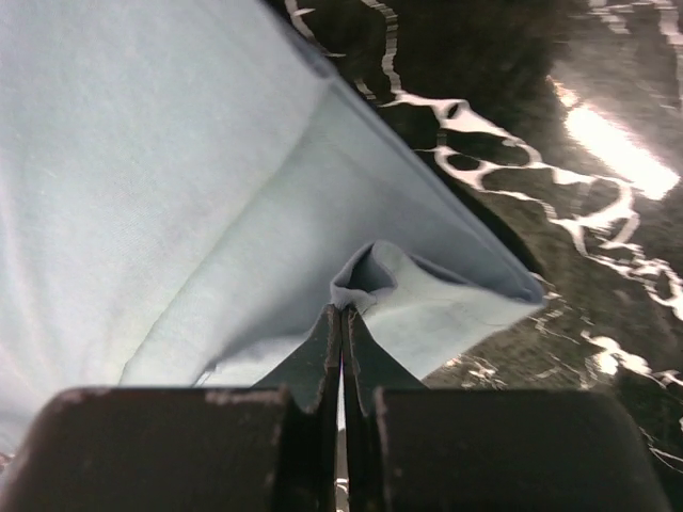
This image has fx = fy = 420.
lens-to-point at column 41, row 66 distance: 7.4 inches
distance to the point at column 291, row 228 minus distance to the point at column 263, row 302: -1.4 inches
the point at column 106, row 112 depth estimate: 7.6 inches
